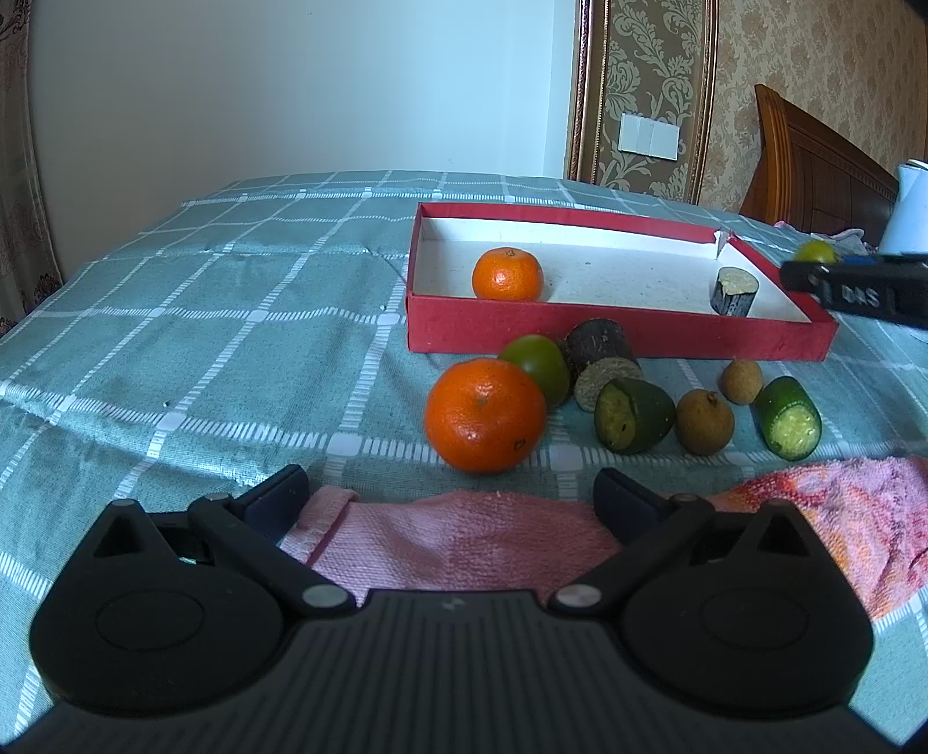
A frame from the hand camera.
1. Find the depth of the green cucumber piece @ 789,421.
It's roughly 0.159 metres from the lens.
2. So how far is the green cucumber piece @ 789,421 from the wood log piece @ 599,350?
Approximately 0.104 metres.
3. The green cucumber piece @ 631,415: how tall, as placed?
It stands 0.028 metres high.
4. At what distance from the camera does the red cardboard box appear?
Roughly 0.328 metres from the viewpoint.
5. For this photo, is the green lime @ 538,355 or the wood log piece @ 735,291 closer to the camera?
The green lime.
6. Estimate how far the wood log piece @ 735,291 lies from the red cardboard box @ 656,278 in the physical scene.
It comes to 0.076 metres.
